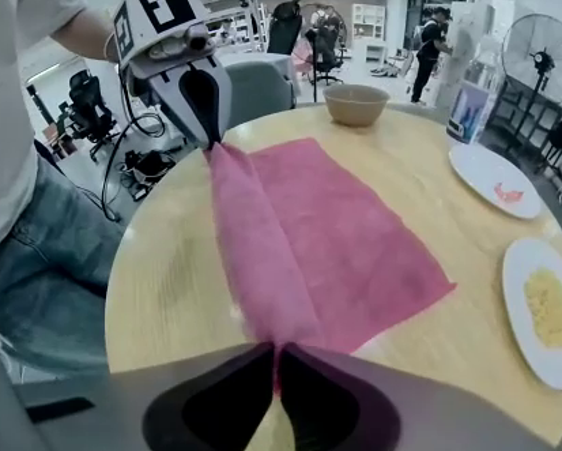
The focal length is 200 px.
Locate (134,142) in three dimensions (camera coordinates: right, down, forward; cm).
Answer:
(-198.5, -116.2, 236.5)

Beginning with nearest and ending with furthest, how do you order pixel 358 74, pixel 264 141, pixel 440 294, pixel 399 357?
pixel 399 357 → pixel 440 294 → pixel 264 141 → pixel 358 74

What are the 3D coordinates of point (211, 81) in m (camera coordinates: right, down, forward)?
(-0.084, -0.177, 0.218)

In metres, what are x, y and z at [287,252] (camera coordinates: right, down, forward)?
(0.006, 0.023, 0.172)

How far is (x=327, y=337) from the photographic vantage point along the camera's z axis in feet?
0.425

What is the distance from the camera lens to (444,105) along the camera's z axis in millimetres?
2534

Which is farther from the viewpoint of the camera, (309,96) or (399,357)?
(309,96)

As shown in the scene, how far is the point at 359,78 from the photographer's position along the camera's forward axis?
3575 millimetres

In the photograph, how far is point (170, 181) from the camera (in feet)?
0.915

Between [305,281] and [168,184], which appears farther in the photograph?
[168,184]

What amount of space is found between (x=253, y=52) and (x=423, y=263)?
1504mm

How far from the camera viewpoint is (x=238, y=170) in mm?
222

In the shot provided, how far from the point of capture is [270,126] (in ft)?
1.168

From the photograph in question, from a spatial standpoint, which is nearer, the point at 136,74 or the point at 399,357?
the point at 399,357

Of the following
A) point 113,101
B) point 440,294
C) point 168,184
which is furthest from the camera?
point 113,101

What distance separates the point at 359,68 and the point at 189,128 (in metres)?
5.335

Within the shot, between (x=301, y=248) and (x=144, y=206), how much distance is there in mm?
221

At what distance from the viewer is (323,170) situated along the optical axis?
0.250 meters

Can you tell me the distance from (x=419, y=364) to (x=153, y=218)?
0.304m

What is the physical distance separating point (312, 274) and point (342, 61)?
4.696m

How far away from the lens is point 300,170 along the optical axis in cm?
25.4

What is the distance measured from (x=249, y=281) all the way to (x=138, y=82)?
249 mm

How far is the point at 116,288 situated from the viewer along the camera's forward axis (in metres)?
0.173
